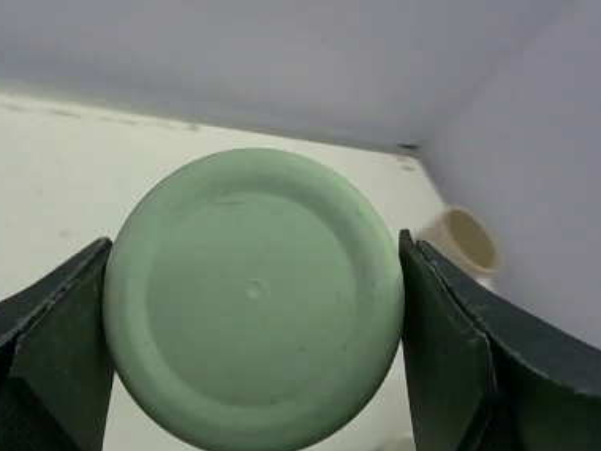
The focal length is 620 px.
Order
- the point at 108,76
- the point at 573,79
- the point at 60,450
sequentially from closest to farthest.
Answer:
the point at 60,450, the point at 108,76, the point at 573,79

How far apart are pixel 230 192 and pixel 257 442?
4.8 centimetres

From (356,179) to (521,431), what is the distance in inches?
32.35

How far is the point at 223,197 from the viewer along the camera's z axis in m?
0.126

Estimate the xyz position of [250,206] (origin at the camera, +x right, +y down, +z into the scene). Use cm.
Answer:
(-1.0, -0.4, 12.6)

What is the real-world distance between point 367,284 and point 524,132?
908 millimetres

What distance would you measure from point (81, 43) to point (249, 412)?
58.7 centimetres

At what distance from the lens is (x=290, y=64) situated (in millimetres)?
767

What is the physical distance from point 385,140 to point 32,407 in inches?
37.53

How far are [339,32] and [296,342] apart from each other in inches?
26.99

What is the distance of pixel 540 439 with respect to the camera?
0.060 m

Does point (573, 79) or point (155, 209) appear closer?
point (155, 209)

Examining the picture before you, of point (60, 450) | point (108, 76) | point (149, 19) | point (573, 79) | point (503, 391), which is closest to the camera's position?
point (503, 391)

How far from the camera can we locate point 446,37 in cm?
84.6

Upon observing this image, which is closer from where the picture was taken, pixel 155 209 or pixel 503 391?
pixel 503 391

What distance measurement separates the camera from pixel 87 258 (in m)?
0.127

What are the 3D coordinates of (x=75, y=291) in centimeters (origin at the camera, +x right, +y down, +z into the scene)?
(-4.3, 1.3, 11.8)

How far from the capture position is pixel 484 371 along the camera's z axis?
8.6cm

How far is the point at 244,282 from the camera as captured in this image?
121 mm

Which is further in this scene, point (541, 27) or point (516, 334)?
point (541, 27)

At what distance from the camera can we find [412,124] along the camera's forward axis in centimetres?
101.6

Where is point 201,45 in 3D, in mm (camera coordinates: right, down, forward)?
(-112, -204, 682)

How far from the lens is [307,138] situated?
0.898m
